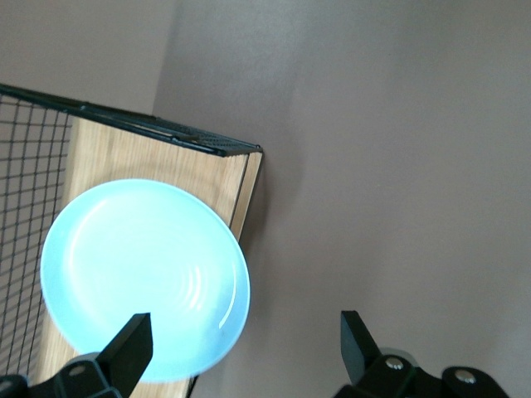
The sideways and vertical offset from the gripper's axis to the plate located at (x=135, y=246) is 10.2 cm to the left and 0.6 cm up.
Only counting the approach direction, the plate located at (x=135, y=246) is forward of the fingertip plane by 11.6 cm.
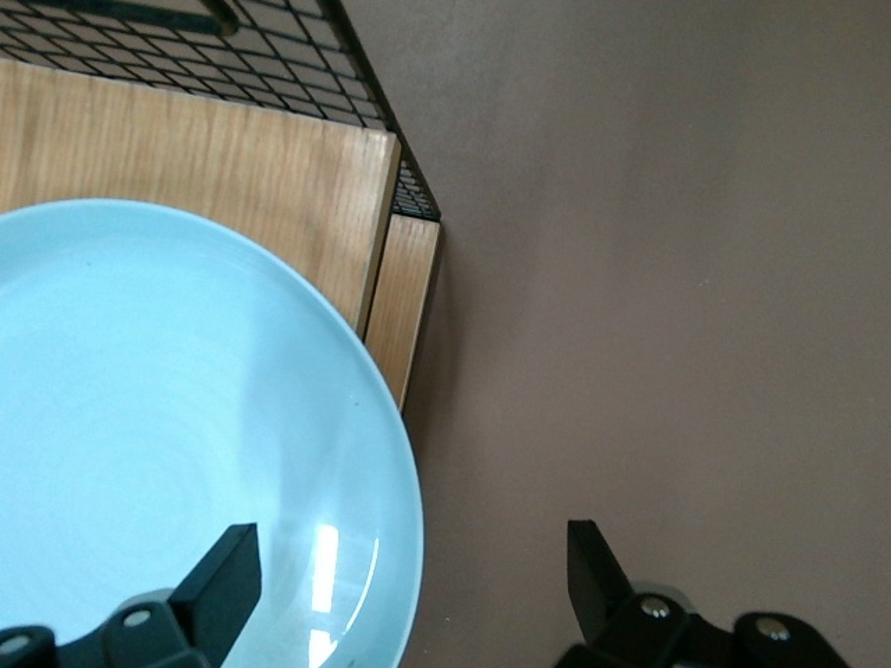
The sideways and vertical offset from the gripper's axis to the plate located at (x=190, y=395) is 6.5 cm to the left and 4.3 cm up.
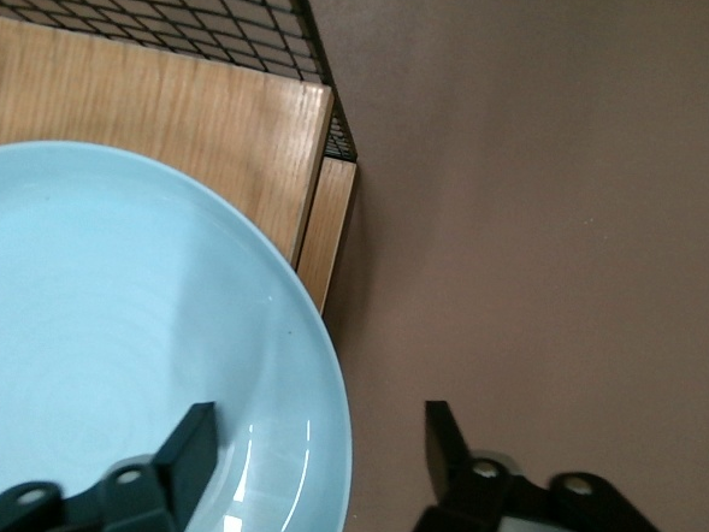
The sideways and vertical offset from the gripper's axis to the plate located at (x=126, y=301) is 6.1 cm to the left and 4.4 cm up.
